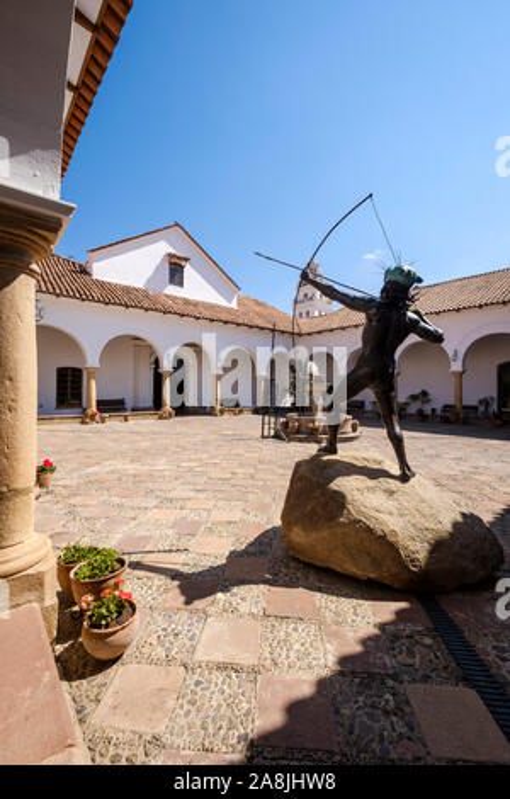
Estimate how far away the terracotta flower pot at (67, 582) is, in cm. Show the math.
Edges: (68, 564), (67, 602)
Physical size ~ 29.4 cm
Size in the image = sqrt((68 - 67)**2 + (602 - 564)**2) = 38 px
Focal length ~ 360 px
Depth = focal length * physical size / size in the image = 360 * 29.4 / 38 = 278.5 cm
